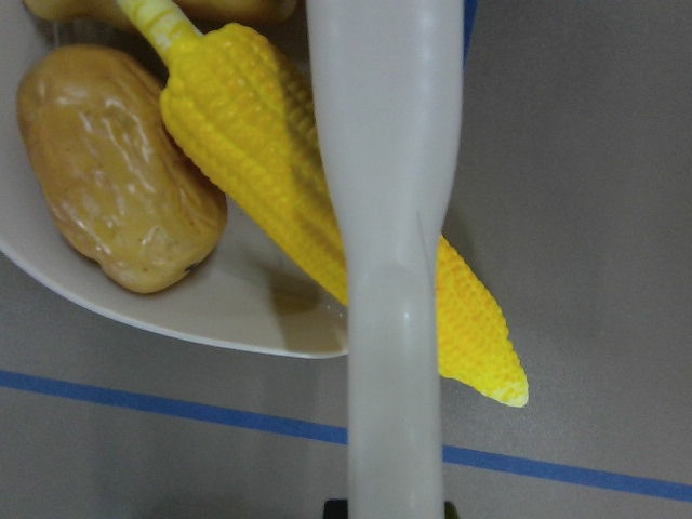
**Okay, so there's the corn cob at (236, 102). Is the blue tape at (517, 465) farther from the camera than that, or closer? Format: JSON**
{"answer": "farther"}

**depth check: moving the blue tape to the potato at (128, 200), does it go closer to the camera or farther from it? Format: JSON**
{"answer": "closer"}

**right or left: where does the potato have to go to get to the blue tape? Format: JSON**
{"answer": "right"}

**Estimate the width of the potato: is it below 0.02 m? Format: JSON**
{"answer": false}

**In the image, should the potato move up or down to reach the blue tape? Format: JSON**
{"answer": "down"}

**relative to the corn cob, is the blue tape left or right in the picture? Format: JSON**
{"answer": "right"}

**For reaching the corn cob, does the potato go up or down in the picture? Format: JSON**
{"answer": "up"}

